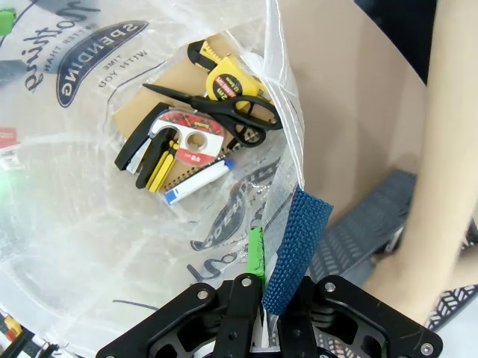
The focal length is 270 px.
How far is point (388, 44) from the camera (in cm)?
31.3
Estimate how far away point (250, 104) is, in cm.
29.3
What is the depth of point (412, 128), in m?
0.342
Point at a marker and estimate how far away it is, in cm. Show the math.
Pixel: (210, 174)
Endpoints: (166, 199), (232, 161)
Apparent size = √((232 - 166)² + (199 - 161)²) = 76 px
Actual size ≈ 10.0 cm
Distance = focal length × actual size / apparent size = 270 × 10.0 / 76 = 35.5 cm
